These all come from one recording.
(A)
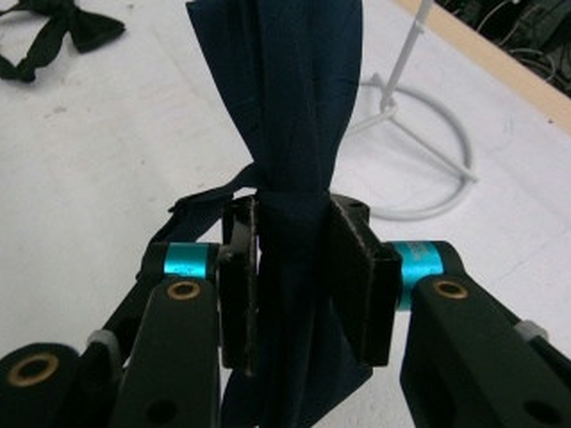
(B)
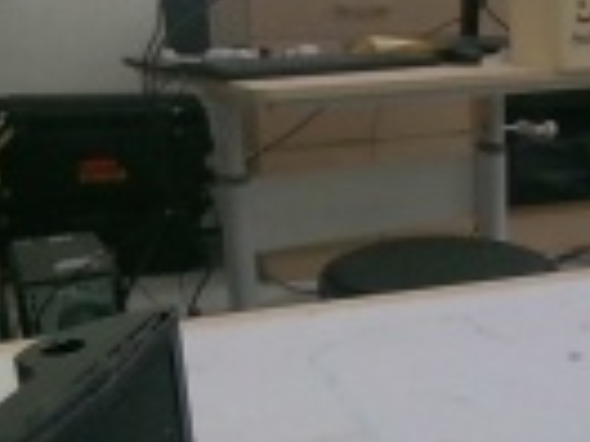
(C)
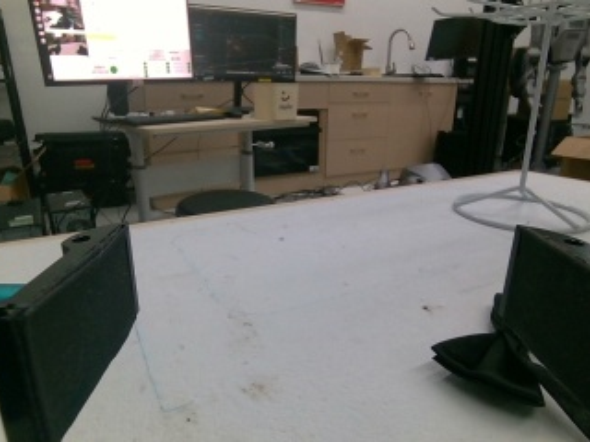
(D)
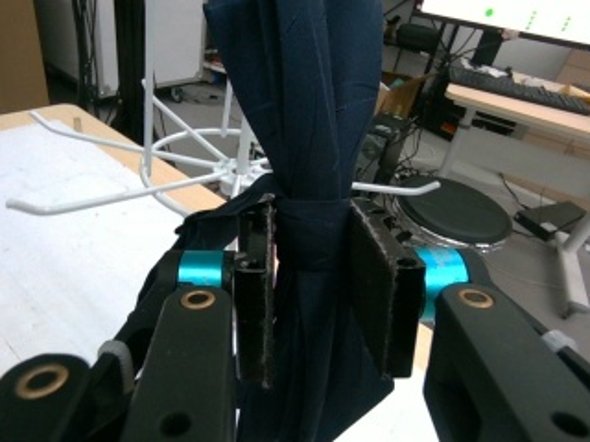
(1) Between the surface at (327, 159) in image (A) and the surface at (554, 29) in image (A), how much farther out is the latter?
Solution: The surface at (554, 29) in image (A) is farther by 130.3 cm.
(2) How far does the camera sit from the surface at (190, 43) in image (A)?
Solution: Estimated at 33.3 cm.
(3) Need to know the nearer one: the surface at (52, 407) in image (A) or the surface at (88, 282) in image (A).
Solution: The surface at (52, 407) in image (A) is closest.
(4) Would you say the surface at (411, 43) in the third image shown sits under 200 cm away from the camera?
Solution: No
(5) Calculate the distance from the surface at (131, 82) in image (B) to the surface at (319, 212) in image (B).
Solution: The distance is about 117.3 cm.
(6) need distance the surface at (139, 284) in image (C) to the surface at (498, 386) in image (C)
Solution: Roughly 22.7 cm in a straight line.
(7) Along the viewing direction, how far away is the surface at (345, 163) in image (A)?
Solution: I'd say 28.0 cm.
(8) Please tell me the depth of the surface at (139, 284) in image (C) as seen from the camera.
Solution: Roughly 28.0 cm from the viewpoint.
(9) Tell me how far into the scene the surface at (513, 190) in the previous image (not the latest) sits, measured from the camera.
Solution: It's about 52.0 cm away.
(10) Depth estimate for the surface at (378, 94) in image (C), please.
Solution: 295.7 cm.
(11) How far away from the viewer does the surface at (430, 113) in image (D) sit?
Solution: Roughly 263.2 cm from the viewpoint.
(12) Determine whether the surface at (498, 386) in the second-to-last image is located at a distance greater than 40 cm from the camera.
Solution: No
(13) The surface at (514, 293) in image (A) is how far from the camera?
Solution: Somewhere near 24.1 cm.
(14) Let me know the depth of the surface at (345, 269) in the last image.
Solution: Somewhere near 11.4 cm.
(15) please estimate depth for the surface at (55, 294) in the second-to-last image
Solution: Estimated at 6.6 cm.
